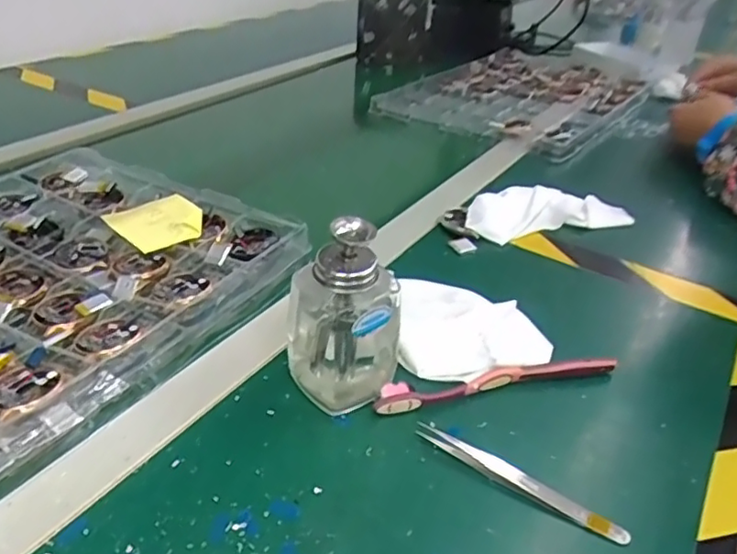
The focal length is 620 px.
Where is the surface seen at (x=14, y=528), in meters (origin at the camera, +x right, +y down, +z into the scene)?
(-0.182, 0.129, 0.319)

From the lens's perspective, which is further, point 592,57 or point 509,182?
point 592,57

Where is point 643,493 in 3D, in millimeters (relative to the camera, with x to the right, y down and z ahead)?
(162, 127, 366)

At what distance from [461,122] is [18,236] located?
549 mm

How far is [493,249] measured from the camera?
0.592 metres

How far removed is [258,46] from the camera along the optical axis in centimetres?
114.3

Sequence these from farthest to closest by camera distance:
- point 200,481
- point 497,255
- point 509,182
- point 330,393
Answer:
point 509,182 > point 497,255 > point 330,393 > point 200,481

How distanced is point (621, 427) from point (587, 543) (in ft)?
0.326

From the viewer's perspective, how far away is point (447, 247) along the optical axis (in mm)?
582

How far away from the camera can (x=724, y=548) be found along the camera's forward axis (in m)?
0.339

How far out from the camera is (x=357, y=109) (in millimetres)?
1143

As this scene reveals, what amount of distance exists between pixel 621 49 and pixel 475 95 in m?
0.471

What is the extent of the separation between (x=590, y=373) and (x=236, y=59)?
94.7 cm

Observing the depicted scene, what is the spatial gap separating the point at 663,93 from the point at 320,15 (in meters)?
0.624

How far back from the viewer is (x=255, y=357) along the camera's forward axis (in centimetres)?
43.6

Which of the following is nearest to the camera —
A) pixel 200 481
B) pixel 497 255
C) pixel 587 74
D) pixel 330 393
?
pixel 200 481

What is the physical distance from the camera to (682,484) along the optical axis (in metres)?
0.374

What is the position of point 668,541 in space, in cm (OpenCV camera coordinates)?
(16.3, 14.4, 33.7)

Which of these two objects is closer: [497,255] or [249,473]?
[249,473]

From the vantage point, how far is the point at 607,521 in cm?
34.4

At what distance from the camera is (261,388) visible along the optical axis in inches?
16.39

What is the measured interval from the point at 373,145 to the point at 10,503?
95.6 centimetres

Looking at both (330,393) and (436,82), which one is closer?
(330,393)
